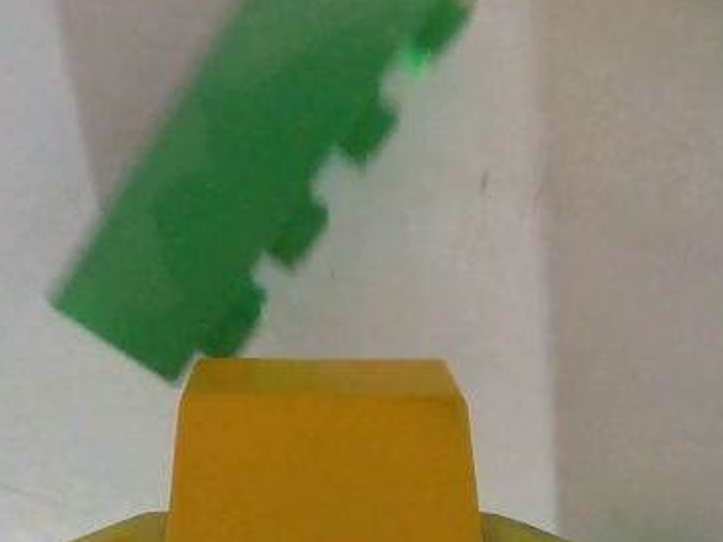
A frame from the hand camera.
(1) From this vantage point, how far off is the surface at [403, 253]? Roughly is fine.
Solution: 13 cm.
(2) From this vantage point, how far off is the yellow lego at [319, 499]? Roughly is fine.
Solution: 8 cm.
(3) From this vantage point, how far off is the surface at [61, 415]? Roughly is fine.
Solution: 13 cm.
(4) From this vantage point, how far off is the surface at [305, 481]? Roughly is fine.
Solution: 8 cm.
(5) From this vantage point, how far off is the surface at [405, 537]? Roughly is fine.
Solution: 8 cm.
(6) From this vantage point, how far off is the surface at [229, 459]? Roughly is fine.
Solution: 8 cm.
